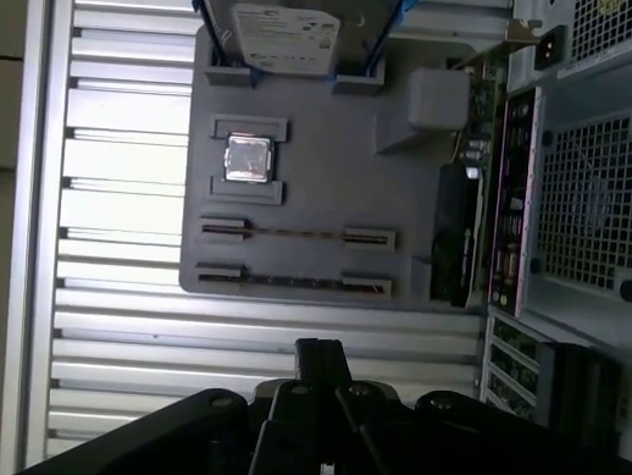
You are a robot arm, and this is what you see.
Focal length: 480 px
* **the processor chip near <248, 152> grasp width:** 34 mm
